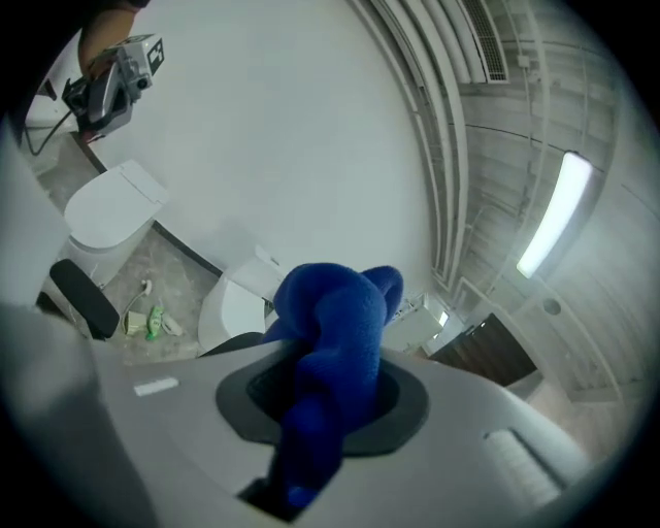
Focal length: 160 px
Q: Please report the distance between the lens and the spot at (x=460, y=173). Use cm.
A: about 106.1 cm
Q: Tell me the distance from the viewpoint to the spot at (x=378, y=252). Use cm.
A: about 200.1 cm
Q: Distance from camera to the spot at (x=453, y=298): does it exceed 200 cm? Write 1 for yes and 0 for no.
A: 1
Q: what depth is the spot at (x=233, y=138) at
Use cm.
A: about 85.9 cm
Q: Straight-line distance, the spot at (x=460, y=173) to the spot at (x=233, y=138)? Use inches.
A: about 75.5 in
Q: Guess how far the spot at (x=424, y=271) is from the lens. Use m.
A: about 2.711 m
